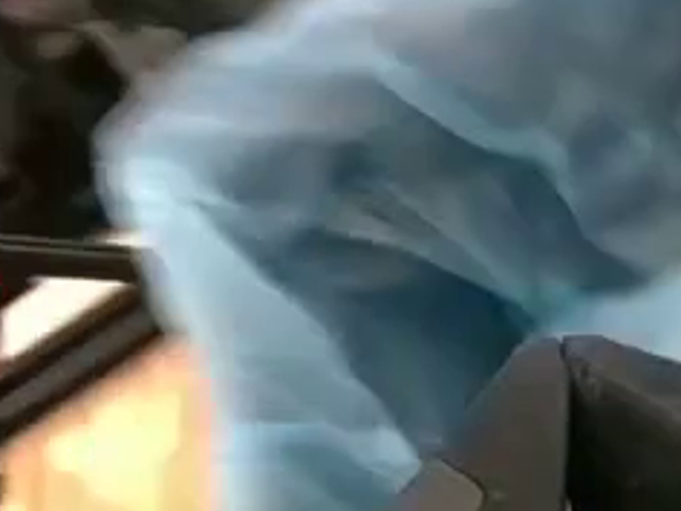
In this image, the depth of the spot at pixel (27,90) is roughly 262.1 cm.
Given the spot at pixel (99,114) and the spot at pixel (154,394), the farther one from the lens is the spot at pixel (99,114).
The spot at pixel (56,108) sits 266.6 cm from the camera.
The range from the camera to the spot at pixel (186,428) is 63.8 cm.
